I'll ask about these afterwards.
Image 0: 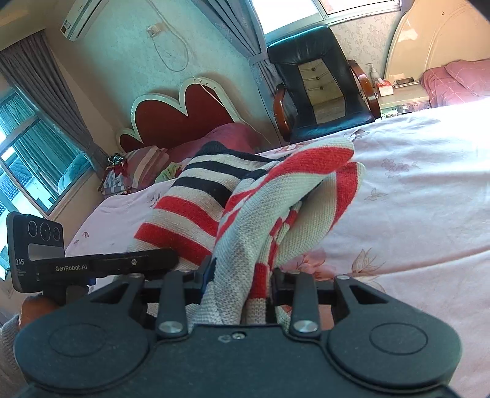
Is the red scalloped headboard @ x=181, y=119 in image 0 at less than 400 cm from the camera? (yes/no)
yes
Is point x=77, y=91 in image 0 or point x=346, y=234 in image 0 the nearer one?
point x=346, y=234 in image 0
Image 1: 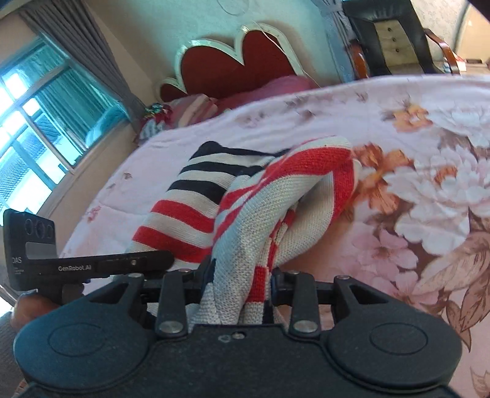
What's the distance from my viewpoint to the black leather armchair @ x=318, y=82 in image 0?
120.7 cm
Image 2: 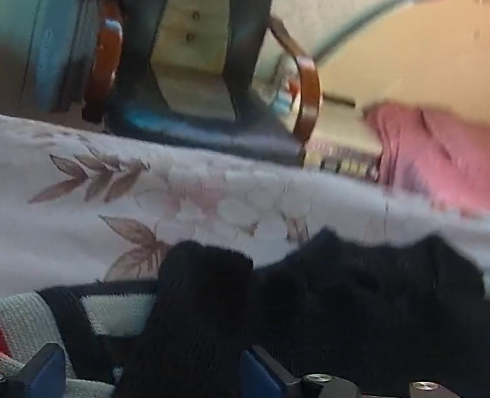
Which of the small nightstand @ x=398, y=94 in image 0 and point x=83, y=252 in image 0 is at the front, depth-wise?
point x=83, y=252 in image 0
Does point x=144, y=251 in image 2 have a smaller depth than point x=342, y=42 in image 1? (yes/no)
yes
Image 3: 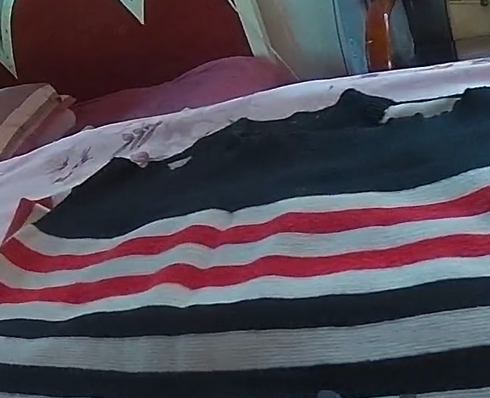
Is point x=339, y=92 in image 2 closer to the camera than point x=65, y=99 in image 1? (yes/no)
yes
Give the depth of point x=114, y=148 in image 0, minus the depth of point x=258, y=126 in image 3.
176.7 cm
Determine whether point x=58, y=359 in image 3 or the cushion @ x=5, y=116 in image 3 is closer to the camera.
point x=58, y=359 in image 3
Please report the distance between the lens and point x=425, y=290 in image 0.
16.2 cm
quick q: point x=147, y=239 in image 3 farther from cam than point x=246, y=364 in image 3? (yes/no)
yes
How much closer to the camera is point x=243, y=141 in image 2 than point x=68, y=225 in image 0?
61.3 cm
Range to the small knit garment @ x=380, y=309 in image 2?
25.2 cm
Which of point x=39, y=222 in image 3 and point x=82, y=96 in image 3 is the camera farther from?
point x=82, y=96 in image 3
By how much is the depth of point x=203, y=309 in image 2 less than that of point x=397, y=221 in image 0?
3.6 cm
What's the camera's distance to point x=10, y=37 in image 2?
128.3 cm
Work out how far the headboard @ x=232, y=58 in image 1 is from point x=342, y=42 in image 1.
82.0 cm
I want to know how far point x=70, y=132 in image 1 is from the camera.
264.4 cm
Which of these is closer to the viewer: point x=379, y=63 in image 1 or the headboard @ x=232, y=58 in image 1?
point x=379, y=63 in image 1
